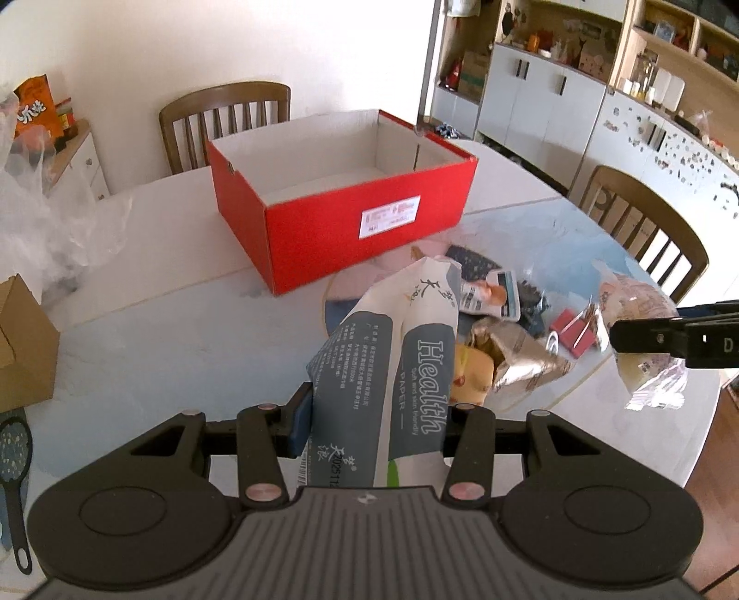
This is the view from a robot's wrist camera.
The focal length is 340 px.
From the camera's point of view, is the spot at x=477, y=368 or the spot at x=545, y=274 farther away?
The spot at x=545, y=274
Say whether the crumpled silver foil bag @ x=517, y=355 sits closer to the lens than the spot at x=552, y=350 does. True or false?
True
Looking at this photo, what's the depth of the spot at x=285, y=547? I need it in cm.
About 4 cm
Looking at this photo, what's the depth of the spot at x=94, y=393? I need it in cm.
About 25 cm
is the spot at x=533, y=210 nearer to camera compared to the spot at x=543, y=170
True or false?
True
